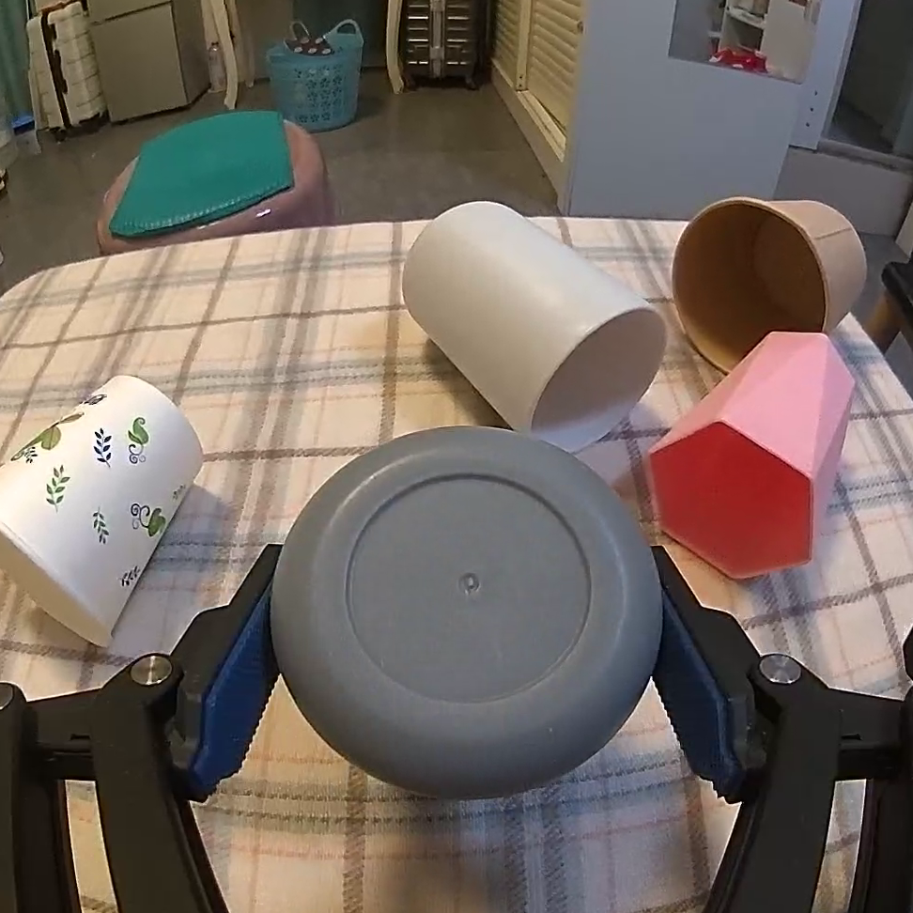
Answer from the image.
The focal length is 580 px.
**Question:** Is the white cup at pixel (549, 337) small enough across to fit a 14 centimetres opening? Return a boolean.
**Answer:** true

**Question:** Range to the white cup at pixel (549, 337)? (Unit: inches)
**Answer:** 7.5 inches

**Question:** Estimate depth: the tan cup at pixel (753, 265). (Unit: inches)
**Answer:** 11.8 inches

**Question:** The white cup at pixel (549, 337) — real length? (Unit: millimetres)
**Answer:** 114 millimetres

